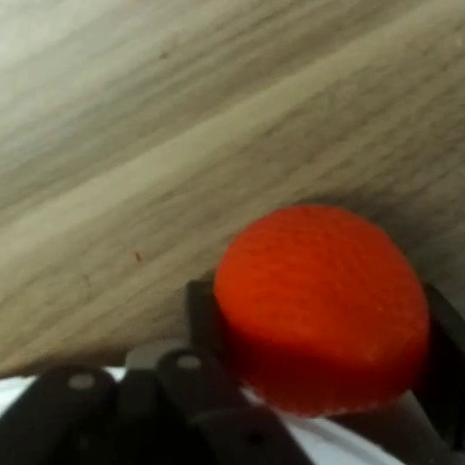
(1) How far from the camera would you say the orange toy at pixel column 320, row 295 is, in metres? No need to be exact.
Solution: 0.14 metres
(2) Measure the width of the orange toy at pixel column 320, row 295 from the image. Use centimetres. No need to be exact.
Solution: 4 centimetres
